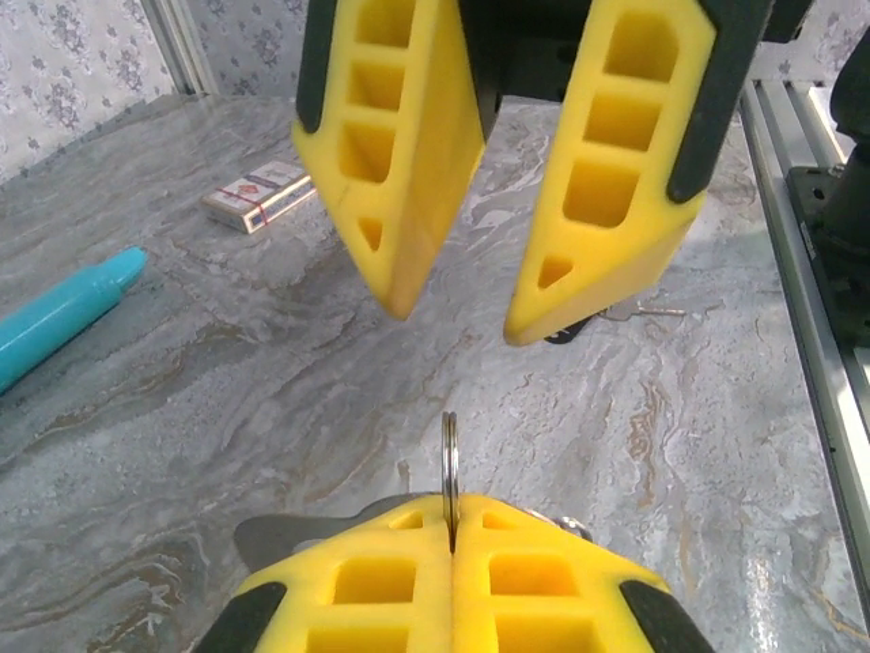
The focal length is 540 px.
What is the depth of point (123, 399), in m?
0.319
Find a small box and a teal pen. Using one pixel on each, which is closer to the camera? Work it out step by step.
Small box: pixel (258, 197), depth ~ 44.4 cm
Teal pen: pixel (44, 325), depth ~ 33.7 cm
Depths: 33.7 < 44.4
Answer: teal pen
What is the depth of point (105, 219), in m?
0.477
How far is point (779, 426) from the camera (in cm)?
26.9
